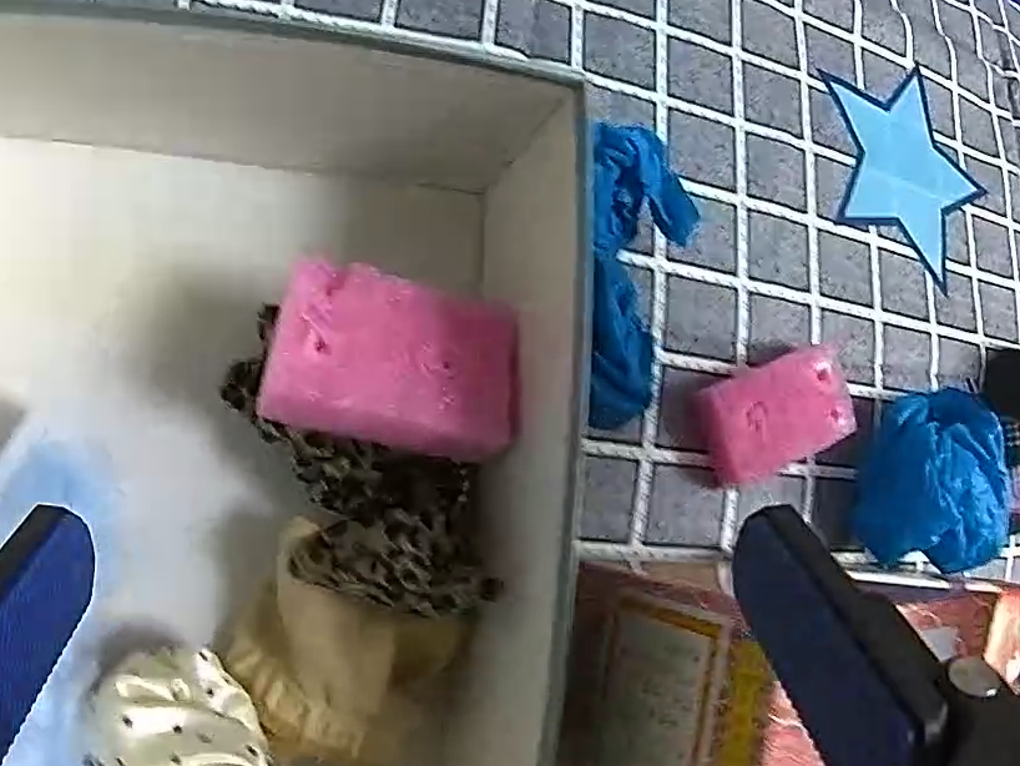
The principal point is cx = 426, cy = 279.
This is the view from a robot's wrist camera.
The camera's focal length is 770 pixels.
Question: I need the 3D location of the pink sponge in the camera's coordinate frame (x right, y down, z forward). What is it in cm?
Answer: (-0.6, 1.9, 21.4)

